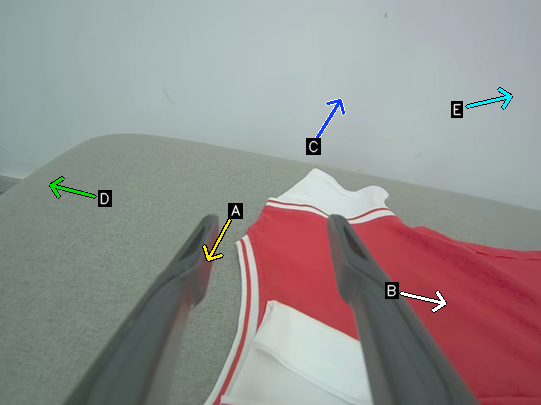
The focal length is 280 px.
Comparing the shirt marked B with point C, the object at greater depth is point C.
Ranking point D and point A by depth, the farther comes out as point D.
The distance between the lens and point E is 53 cm.
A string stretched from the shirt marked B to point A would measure 22 cm.
